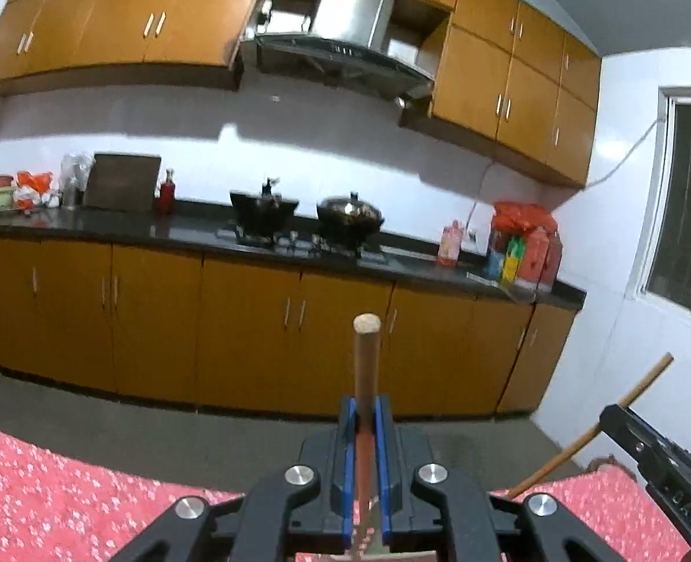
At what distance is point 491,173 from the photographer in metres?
2.032

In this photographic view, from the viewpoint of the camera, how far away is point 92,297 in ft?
3.843

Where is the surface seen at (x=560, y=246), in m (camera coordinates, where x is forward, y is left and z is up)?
(1.866, -1.287, 0.237)

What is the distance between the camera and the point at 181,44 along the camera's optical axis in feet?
3.830

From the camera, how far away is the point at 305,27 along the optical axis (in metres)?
1.564

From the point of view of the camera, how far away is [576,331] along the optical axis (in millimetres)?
1728

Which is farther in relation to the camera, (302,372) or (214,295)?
(302,372)

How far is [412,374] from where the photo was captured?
62.74 inches

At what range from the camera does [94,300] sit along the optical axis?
3.859 ft

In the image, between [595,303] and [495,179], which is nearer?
[595,303]

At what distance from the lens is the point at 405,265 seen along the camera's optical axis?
1.614 metres

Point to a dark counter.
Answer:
[193, 231]

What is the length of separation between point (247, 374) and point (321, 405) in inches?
14.60

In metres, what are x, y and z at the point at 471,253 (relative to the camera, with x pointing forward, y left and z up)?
(2.130, -0.785, 0.185)

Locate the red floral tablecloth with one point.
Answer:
[48,520]

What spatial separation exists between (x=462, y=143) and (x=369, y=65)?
2.523 ft

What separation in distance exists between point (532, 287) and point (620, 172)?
0.902 metres

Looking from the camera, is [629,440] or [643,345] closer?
[629,440]

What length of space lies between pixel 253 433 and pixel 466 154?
74.80 inches
